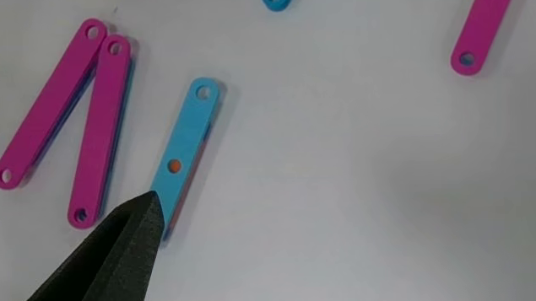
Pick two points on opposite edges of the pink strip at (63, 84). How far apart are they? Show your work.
Actual span ≈ 13.0 cm
Endpoints: (1, 187), (102, 22)
Apparent span = sqrt((102 - 1)^2 + (187 - 22)^2) = 193 px
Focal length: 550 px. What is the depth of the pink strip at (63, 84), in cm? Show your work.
Distance from the camera = focal length * actual span / apparent span = 550 * 13.0 / 193 = 37.0 cm
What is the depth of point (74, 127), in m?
0.372
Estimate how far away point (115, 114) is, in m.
0.356
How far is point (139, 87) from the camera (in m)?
0.366
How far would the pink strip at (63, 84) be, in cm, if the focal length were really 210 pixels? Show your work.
Distance from the camera = focal length * actual span / apparent span = 210 * 13.0 / 193 = 14.1 cm
